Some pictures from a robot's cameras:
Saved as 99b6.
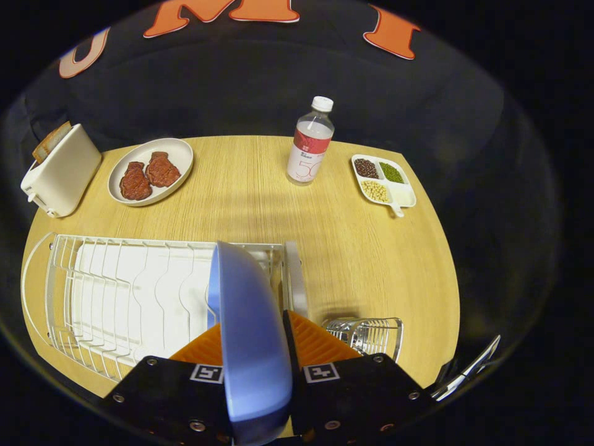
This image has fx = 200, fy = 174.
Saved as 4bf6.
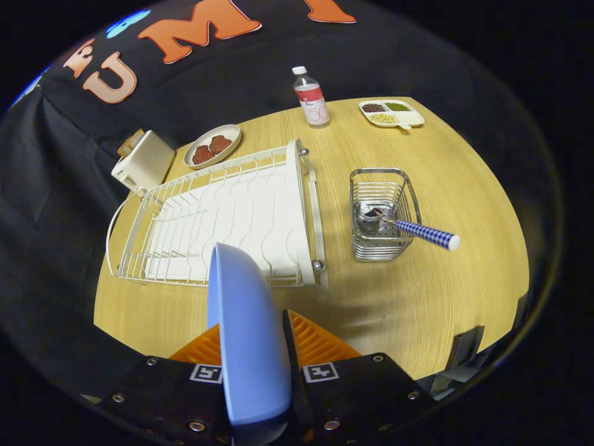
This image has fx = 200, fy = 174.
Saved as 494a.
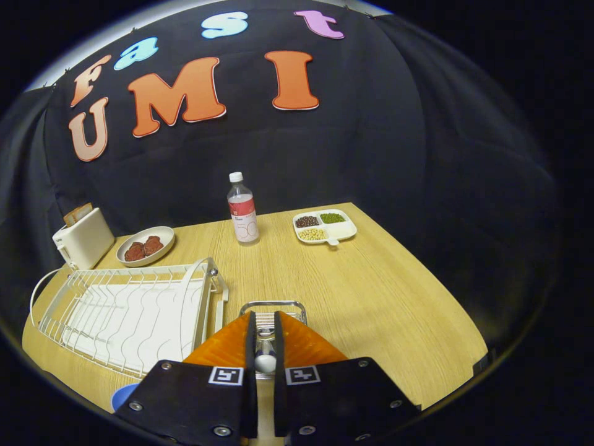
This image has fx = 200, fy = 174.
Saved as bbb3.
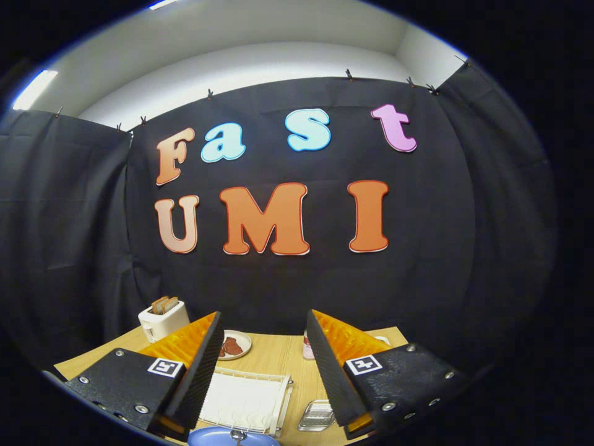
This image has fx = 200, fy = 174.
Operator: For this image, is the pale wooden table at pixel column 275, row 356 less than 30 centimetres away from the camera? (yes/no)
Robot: No.
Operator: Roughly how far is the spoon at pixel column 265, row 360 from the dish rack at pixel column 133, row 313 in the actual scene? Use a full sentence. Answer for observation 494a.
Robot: As the crow flies, the spoon at pixel column 265, row 360 to the dish rack at pixel column 133, row 313 is 32.8 centimetres.
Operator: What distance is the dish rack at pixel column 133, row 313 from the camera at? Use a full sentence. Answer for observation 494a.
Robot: The depth of the dish rack at pixel column 133, row 313 is 23.7 centimetres.
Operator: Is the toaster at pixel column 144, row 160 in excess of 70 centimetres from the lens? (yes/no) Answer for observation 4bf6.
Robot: No.
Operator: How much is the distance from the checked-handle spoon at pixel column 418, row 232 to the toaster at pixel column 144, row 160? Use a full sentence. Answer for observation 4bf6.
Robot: The distance of the checked-handle spoon at pixel column 418, row 232 from the toaster at pixel column 144, row 160 is about 63.9 centimetres.
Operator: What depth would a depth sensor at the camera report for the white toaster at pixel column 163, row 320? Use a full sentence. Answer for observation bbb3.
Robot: The distance from the camera to the white toaster at pixel column 163, row 320 is 47.8 centimetres.
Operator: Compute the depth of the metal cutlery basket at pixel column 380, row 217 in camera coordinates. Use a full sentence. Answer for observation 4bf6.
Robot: The estimated depth of the metal cutlery basket at pixel column 380, row 217 from the camera is 26.4 centimetres.
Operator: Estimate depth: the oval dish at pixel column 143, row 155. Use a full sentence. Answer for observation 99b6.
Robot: The estimated depth of the oval dish at pixel column 143, row 155 from the camera is 32.5 centimetres.
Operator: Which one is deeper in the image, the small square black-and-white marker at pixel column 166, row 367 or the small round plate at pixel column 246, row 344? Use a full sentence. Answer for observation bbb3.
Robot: From the camera's viewpoint, the farther of the small round plate at pixel column 246, row 344 and the small square black-and-white marker at pixel column 166, row 367 is the small round plate.
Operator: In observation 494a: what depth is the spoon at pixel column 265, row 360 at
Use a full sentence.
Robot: Looking through the camera, the spoon at pixel column 265, row 360 is about 8.1 centimetres away.
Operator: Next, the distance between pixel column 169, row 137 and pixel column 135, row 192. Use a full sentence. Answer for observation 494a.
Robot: A straight line from pixel column 169, row 137 to pixel column 135, row 192 would be 27.0 centimetres long.
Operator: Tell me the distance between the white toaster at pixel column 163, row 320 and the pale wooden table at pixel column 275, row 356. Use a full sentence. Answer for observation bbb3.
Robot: The estimated distance from the pale wooden table at pixel column 275, row 356 to the white toaster at pixel column 163, row 320 is 39.6 centimetres.
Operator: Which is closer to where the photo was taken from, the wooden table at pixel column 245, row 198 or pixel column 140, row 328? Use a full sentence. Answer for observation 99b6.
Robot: The wooden table at pixel column 245, row 198 and pixel column 140, row 328 differ in depth, and the closer of them is pixel column 140, row 328.
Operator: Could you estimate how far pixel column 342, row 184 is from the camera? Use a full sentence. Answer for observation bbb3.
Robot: The estimated depth of pixel column 342, row 184 from the camera is 71.9 centimetres.
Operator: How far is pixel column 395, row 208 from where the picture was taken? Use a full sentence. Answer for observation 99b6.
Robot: The distance from the camera to pixel column 395, row 208 is 36.7 centimetres.
